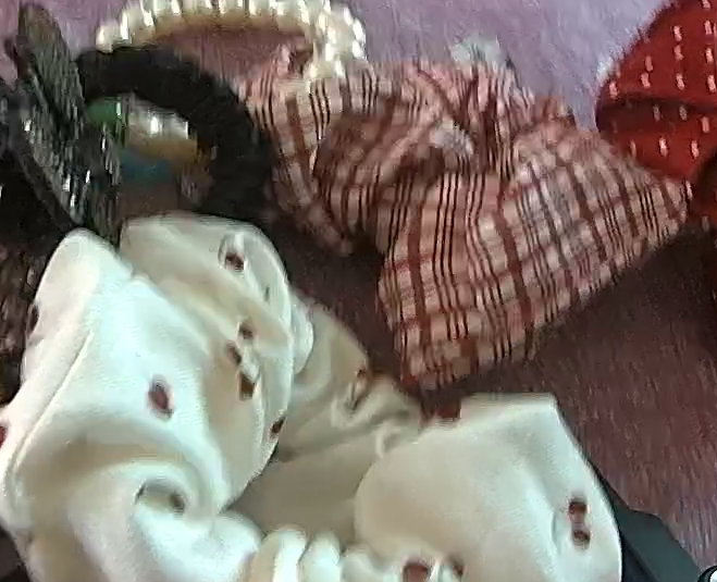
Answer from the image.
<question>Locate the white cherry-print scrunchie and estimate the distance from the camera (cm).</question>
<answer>299,512, 9.6 cm</answer>
